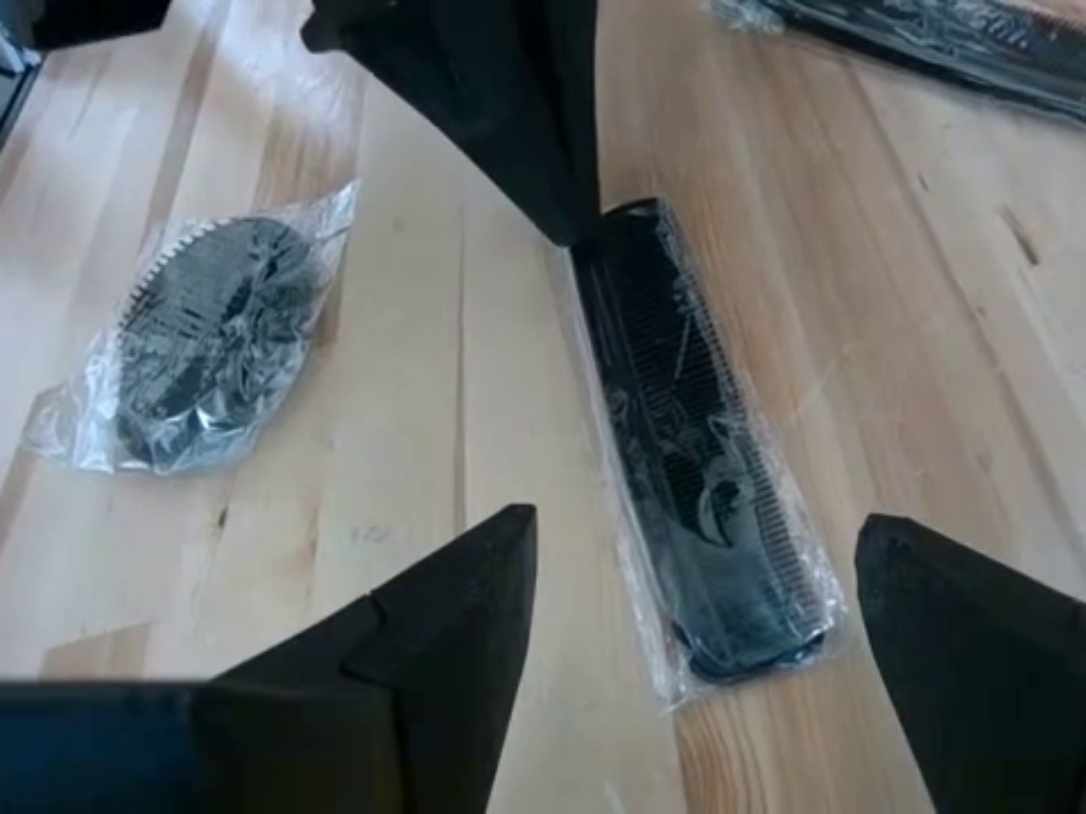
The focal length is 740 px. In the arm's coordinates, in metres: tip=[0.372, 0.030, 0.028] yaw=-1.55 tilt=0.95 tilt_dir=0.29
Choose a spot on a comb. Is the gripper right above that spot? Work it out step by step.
Comb: pixel (745, 609)
Spot straight below the gripper: (753, 604)
Offset right in the image ≈ -0.002 m
Offset up in the image ≈ -0.001 m
Image right, in the arm's axes = (cos(yaw), sin(yaw)) = (cos(-1.55), sin(-1.55)) = (0.021, -1.000)
Image up, in the arm's axes = (-sin(yaw), cos(yaw)) = (1.000, 0.021)
Move = offset right × image right + offset up × image up = -0.002 × (0.021, -1.000) + (-0.001) × (1.000, 0.021) = (-0.001, 0.002) m
Goal = tip + move = (0.372, 0.030) + (-0.001, 0.002) = (0.371, 0.032) m
Distance to move = √((-0.001)² + 0.002²) = 0.002 m
Lined up (within 0.02 m)? 0.002 < 0.02, so yes
